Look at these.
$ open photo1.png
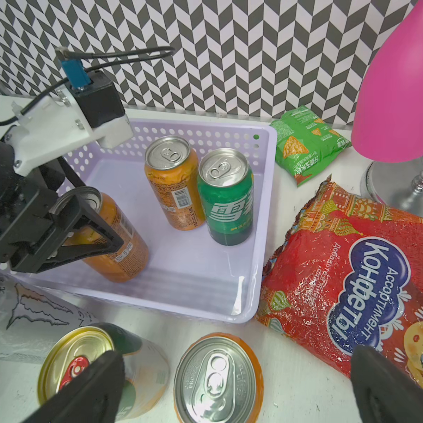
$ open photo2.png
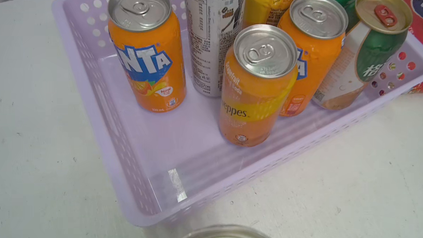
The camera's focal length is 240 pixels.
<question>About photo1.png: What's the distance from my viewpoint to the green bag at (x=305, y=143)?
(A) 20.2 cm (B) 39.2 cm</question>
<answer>(B) 39.2 cm</answer>
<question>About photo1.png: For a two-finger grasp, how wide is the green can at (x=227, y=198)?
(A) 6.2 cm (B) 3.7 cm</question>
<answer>(A) 6.2 cm</answer>
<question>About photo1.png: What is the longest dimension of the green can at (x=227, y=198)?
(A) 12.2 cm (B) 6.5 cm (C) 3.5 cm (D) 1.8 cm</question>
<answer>(A) 12.2 cm</answer>
